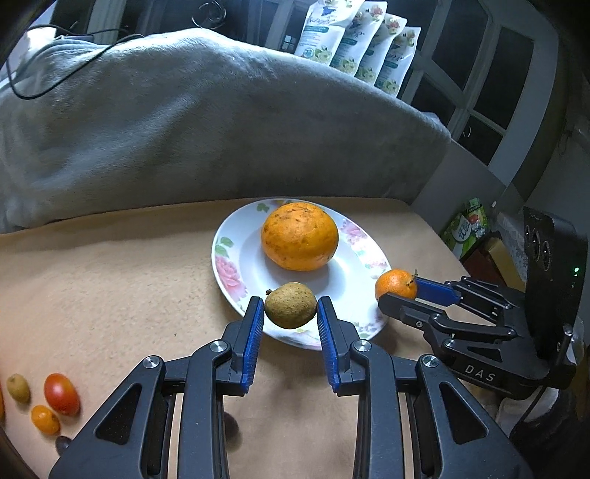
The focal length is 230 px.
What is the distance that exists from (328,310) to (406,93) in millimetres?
1481

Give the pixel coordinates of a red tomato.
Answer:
(62, 394)

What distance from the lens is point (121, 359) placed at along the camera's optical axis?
0.12m

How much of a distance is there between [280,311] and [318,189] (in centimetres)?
22.5

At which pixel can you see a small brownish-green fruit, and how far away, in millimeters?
[290, 305], 113 millimeters

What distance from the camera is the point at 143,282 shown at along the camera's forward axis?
0.17 m

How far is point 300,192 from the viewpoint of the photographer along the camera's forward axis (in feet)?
0.96

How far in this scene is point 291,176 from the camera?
266 millimetres

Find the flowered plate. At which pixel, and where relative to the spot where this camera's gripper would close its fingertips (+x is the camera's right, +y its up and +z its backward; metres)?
(236, 258), offset (-0.048, 0.023, -0.067)

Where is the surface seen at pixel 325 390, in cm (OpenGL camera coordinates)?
(2.7, -11.3, -14.9)

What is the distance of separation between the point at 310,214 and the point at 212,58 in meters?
0.17

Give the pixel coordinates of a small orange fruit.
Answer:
(45, 419)

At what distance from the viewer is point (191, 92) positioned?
0.14m

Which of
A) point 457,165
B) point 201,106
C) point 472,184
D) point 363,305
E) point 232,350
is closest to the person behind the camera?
point 232,350

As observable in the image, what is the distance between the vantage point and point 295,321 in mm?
113

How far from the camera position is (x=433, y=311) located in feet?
0.42

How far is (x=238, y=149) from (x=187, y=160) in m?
0.05

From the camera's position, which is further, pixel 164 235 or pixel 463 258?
pixel 463 258

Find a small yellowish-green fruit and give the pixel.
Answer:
[18,388]

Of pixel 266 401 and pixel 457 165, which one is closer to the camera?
pixel 266 401

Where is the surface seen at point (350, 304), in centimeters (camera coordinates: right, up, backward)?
(5.7, -5.7, -20.5)

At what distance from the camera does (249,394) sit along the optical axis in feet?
0.44
